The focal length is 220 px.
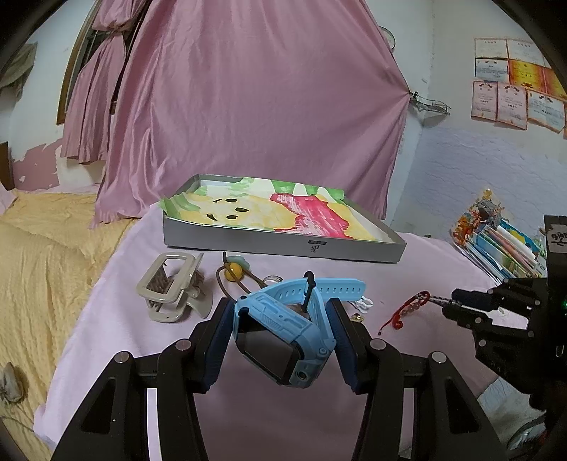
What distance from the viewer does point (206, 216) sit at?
0.317 meters

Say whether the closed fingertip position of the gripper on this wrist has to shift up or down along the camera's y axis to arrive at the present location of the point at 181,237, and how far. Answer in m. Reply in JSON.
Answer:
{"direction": "up", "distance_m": 0.045}

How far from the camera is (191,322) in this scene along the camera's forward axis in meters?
0.157

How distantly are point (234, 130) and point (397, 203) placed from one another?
1224 mm

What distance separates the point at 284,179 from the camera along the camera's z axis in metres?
1.083

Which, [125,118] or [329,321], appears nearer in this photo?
[329,321]

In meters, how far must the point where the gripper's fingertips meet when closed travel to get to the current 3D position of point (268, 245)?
0.128

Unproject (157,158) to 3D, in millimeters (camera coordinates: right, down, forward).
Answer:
(-544, -394, 800)

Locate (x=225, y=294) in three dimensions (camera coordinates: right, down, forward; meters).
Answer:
(-0.050, 0.044, 0.193)

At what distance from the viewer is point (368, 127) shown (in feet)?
3.393

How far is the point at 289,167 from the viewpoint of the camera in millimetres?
1063

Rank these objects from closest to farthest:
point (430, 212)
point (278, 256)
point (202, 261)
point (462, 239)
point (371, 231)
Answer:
point (202, 261) < point (278, 256) < point (371, 231) < point (462, 239) < point (430, 212)

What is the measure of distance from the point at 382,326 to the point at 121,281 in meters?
0.262

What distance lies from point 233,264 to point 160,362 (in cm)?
15.1

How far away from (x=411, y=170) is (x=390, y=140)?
35.7 centimetres

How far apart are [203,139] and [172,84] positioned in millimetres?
338

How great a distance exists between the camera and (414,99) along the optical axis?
0.964 m

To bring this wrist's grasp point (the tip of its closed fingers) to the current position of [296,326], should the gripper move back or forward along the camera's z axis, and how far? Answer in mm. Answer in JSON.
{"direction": "back", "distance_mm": 40}

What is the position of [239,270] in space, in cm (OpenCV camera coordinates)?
(-4.0, 2.3, 21.1)

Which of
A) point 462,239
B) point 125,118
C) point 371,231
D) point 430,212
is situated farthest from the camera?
point 430,212

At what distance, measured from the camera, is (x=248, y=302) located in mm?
107

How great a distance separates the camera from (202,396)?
107mm

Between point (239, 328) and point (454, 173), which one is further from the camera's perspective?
point (454, 173)

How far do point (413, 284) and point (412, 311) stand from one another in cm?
7.1

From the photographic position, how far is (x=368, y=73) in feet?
2.823

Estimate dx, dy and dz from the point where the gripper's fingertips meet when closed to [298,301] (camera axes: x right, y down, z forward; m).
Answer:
(0.013, 0.004, 0.024)

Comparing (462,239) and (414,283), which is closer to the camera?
(414,283)
